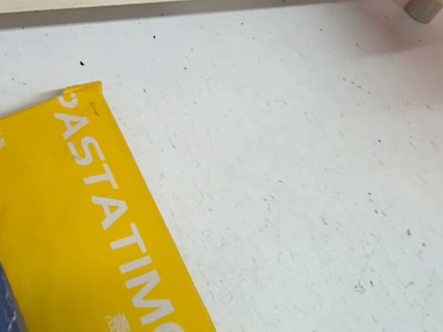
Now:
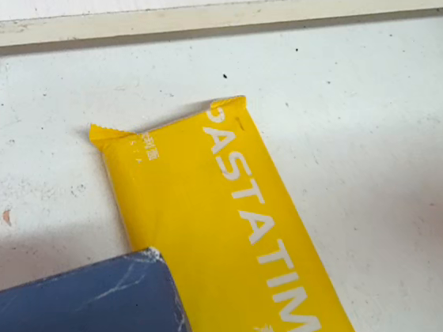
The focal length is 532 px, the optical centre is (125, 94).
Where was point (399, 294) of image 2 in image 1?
[251, 270]
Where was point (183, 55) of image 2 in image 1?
[37, 42]
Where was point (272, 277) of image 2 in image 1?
[125, 263]
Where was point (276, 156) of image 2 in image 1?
[133, 142]
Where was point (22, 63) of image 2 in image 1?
out of view
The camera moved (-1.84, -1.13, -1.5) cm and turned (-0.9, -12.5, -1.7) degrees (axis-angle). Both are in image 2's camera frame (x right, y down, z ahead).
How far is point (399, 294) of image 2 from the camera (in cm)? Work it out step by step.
Match in image 1: (251, 270)
Lens distortion: small, but non-square pixels can throw off triangulation
Depth by eye ≈ 25.8 cm
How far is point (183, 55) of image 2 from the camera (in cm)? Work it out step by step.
Match in image 1: (37, 42)
Lens distortion: small
Corrected for the turn = (37, 42) rotated by (0.9, 12.5, 1.7) degrees = (156, 33)
Shift in x = 156 - 183 = -27 px
Pixels from centre = 156 - 125 = 31 px
Depth = (focal length × move right - pixels from centre × move ahead) / shift = (532 × (-1.84) - 31 × (-1.5)) / (-27) = (-978.88 - (-46.5)) / (-27) = -932.38 / (-27) = 34.5 cm
